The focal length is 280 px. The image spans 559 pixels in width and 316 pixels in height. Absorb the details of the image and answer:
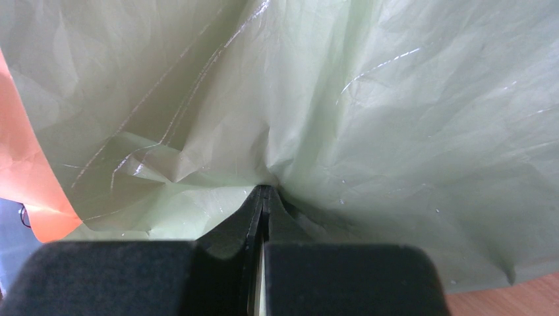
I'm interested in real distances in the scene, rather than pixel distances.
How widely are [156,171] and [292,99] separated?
0.09 m

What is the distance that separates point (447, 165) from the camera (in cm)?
10.0

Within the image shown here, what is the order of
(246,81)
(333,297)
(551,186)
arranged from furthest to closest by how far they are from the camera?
(246,81), (551,186), (333,297)

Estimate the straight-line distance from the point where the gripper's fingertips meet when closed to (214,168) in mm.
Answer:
30

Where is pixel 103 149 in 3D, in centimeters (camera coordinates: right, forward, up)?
(-9.5, 15.5, 0.4)

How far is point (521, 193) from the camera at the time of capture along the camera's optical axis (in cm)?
8.9

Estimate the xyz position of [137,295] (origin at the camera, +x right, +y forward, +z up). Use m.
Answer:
(-0.015, 0.030, -0.015)

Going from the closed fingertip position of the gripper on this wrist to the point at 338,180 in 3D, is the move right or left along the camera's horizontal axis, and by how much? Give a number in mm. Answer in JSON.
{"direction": "right", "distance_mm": 32}

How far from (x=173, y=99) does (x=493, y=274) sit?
0.519 ft

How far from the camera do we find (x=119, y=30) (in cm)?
13.3

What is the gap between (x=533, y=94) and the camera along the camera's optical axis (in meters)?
0.09

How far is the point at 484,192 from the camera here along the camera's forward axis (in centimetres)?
9.5

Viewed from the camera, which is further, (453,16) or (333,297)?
(453,16)

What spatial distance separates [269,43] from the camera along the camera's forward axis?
0.414 ft

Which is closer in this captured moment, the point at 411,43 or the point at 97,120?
the point at 411,43

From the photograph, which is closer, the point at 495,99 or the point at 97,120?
the point at 495,99

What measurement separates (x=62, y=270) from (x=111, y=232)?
0.16m

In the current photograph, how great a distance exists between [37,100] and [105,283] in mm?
151

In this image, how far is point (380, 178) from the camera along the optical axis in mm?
110

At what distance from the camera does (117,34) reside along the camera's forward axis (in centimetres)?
13.4

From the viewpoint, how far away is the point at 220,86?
5.61 inches

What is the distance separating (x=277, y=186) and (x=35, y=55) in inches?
5.13

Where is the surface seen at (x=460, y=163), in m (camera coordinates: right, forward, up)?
(0.064, 0.098, -0.003)

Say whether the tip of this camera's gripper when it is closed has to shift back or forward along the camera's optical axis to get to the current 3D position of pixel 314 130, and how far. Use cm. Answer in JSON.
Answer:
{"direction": "back", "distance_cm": 2.6}

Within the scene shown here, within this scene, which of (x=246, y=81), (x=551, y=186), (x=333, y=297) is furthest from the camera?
(x=246, y=81)

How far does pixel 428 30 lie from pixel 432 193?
0.06 meters

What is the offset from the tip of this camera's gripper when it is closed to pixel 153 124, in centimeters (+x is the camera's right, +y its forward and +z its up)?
(-6.2, 0.6, 3.7)
